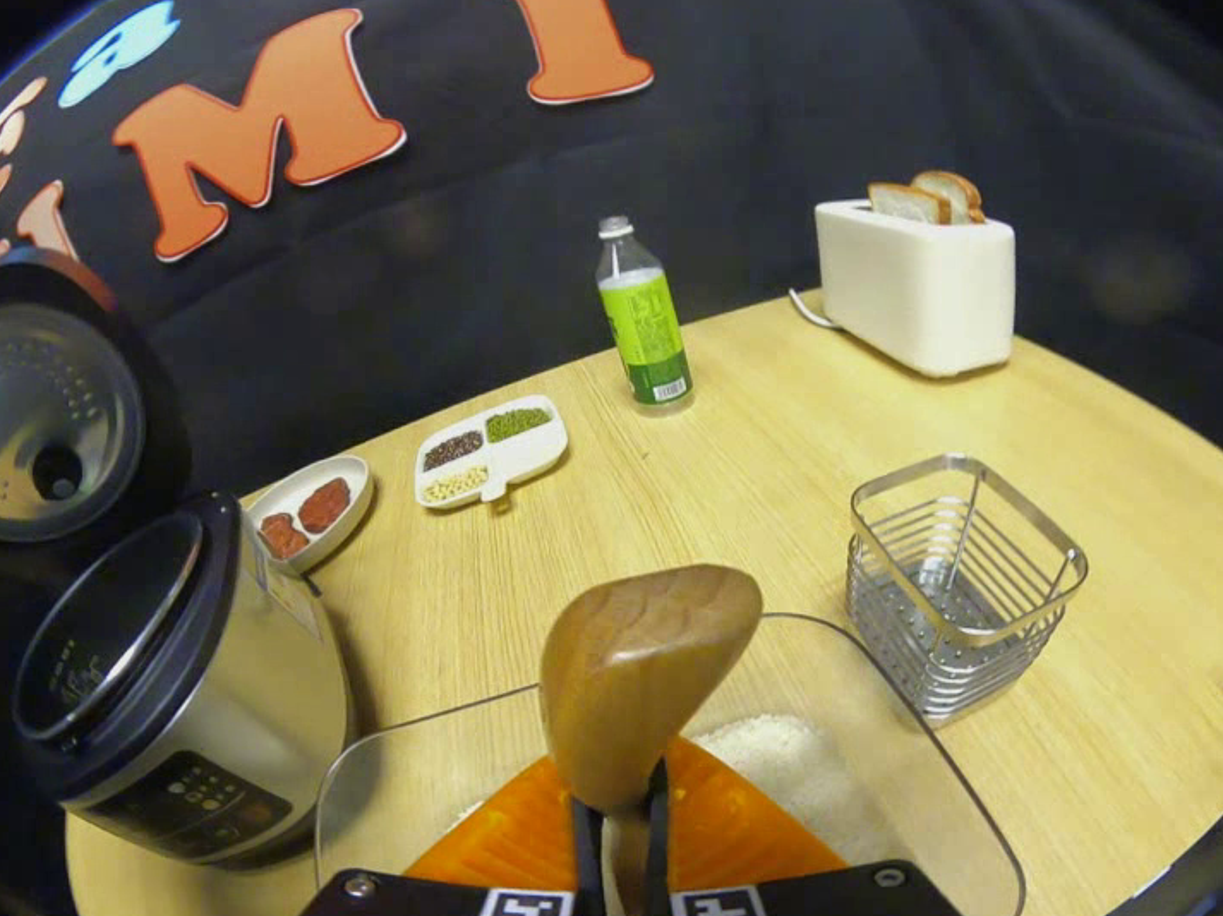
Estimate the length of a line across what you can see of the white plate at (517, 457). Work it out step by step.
Actual size ≈ 16.3 cm
Edge pixels: (414, 487), (563, 423)
Size in pixels = √((563 − 414)² + (487 − 423)²) = 162 px
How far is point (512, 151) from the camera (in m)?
0.527
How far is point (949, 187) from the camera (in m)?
0.359
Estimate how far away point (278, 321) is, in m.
0.579
